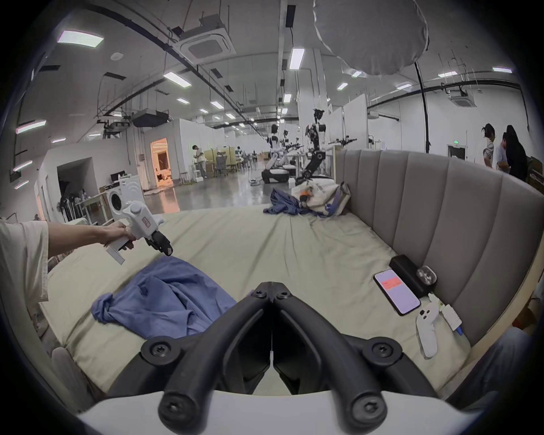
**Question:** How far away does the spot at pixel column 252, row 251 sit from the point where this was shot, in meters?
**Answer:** ~0.581 m

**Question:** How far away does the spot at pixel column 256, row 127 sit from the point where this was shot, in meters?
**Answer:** ~6.628 m

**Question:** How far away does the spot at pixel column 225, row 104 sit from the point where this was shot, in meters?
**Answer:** ~6.212 m

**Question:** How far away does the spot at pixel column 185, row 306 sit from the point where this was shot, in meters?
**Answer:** ~0.345 m

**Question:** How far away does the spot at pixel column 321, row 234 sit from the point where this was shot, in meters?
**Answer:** ~0.646 m

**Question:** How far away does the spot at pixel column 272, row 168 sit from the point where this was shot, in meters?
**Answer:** ~4.207 m

